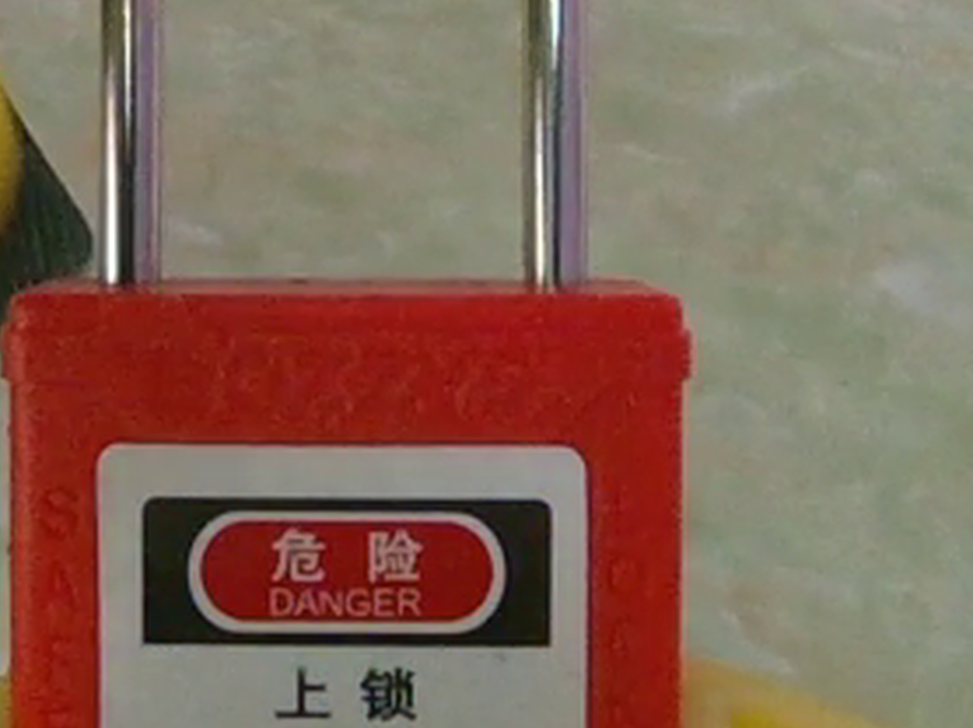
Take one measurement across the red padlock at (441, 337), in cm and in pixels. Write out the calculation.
True size ≈ 3.7 cm
Edges: (8, 337), (684, 337)
Apparent size = 684 − 8 = 676 px
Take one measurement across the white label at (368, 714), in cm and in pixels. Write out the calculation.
True size ≈ 2.6 cm
Edges: (103, 714), (586, 714)
Apparent size = 586 − 103 = 483 px
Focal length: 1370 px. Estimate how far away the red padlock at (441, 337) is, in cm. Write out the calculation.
Distance = focal length × true size / apparent size = 1370 × 3.7 / 676 = 7.5 cm
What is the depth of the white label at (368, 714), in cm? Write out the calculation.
Distance = focal length × true size / apparent size = 1370 × 2.6 / 483 = 7.4 cm
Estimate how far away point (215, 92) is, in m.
0.487
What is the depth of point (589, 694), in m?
0.073
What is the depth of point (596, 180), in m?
0.441
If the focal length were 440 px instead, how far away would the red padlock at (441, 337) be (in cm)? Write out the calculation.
Distance = focal length × true size / apparent size = 440 × 3.7 / 676 = 2.4 cm
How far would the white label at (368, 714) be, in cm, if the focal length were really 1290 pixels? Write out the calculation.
Distance = focal length × true size / apparent size = 1290 × 2.6 / 483 = 6.9 cm
